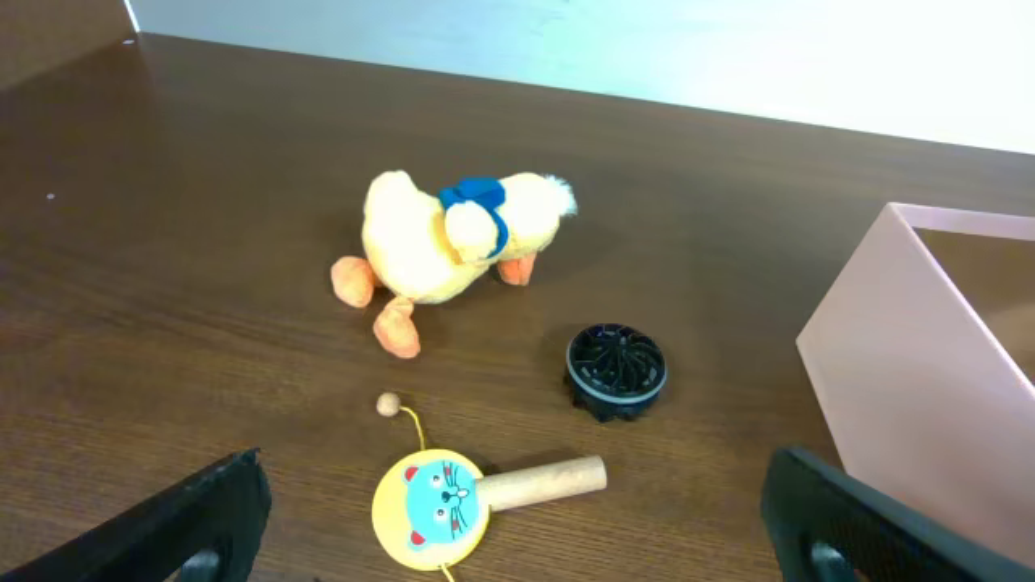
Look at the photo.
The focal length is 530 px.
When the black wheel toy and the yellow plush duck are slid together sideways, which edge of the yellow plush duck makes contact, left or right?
Right.

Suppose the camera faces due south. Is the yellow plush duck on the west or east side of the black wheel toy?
East.

